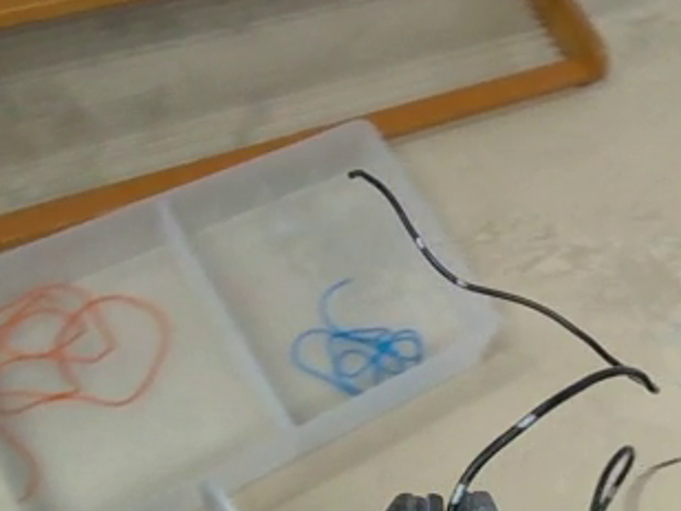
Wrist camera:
The depth of the surface at (677,232) is 0.690 meters.
The depth of the surface at (459,448) is 0.593 meters.
The depth of the surface at (252,452) is 0.534 meters.
The depth of the surface at (230,64) is 0.724 meters.
The depth of the surface at (560,501) is 0.580 meters.
The depth of the surface at (627,428) is 0.607 meters.
From the viewpoint of this photo, the surface at (144,476) is 0.568 meters away.
Straight-line distance, the surface at (230,64) to the surface at (627,428): 0.384 meters.
